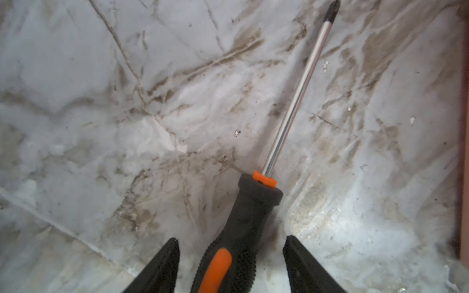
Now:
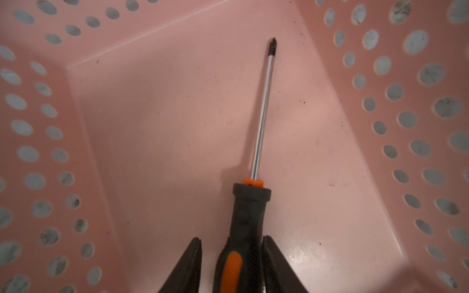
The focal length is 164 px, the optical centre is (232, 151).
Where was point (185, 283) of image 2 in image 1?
on the gripper
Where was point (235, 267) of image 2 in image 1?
moved
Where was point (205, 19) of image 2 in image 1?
out of view
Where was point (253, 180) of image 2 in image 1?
moved
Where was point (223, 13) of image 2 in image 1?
out of view
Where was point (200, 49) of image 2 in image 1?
out of view
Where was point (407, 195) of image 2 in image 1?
out of view
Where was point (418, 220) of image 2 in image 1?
out of view
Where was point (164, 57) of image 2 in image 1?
out of view
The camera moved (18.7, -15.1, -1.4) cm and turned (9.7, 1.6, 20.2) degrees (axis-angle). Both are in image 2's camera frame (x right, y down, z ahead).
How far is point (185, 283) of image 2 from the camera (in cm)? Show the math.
In image 1: it moves with the camera, so can't triangulate
Depth ≈ 6.4 cm
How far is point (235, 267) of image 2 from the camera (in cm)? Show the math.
In image 1: it moved, so can't triangulate
Depth ≈ 8.2 cm
